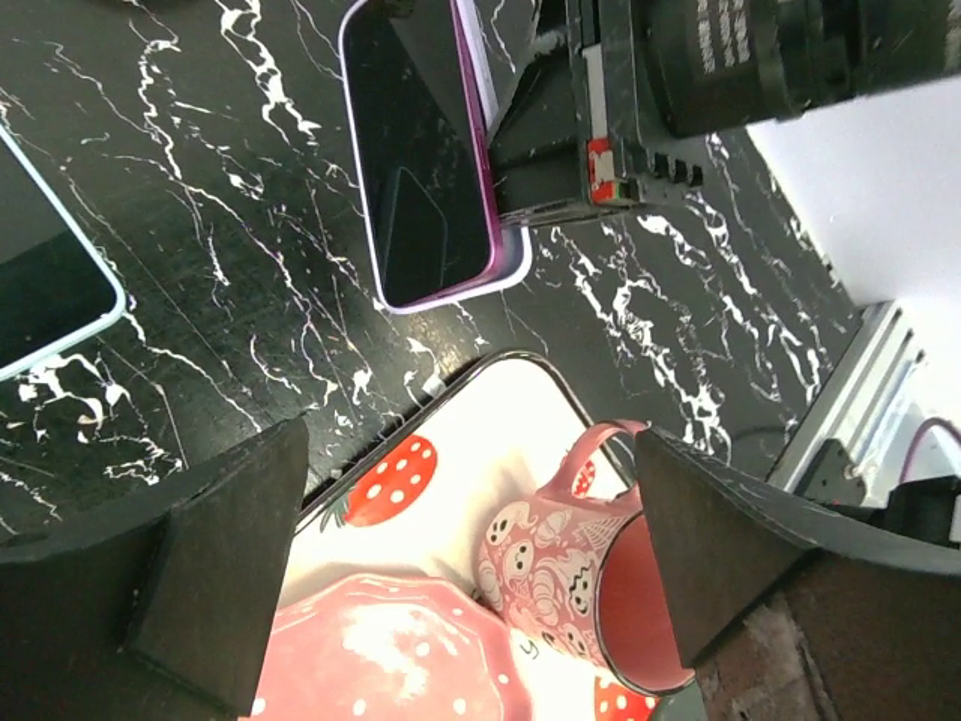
What is the forward (approach-axis) distance from the jaw tips to the phone case at (111, 316)?
Answer: I'd say 115 mm.
Am I to the right of the phone case at (111, 316), meaning I should slide left? Write 1 for yes and 0 for no.
Answer: 1
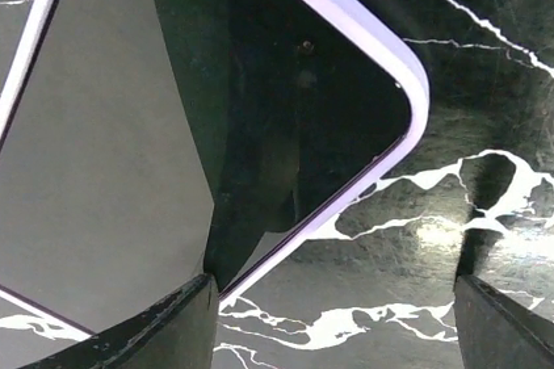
What is the forward (approach-axis) distance from the jaw tips to the phone?
Answer: I'd say 13 mm.
Am I to the right of the phone, meaning I should slide left? Write 1 for yes and 0 for no.
Answer: 1
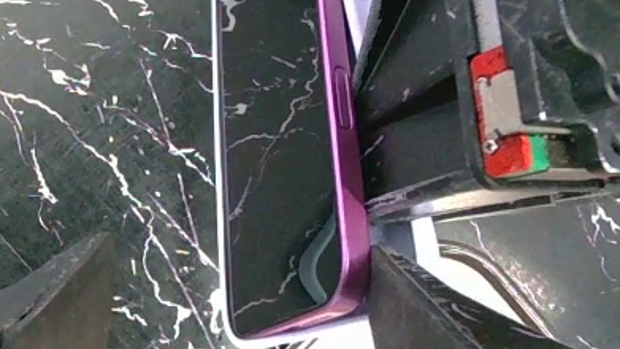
What is the forward (approach-axis) distance from the jaw tips to the phone at (292, 224)?
Answer: I'd say 14 mm.
Am I to the right of the phone at (292, 224), meaning I should slide left? Write 1 for yes and 0 for no.
Answer: 0
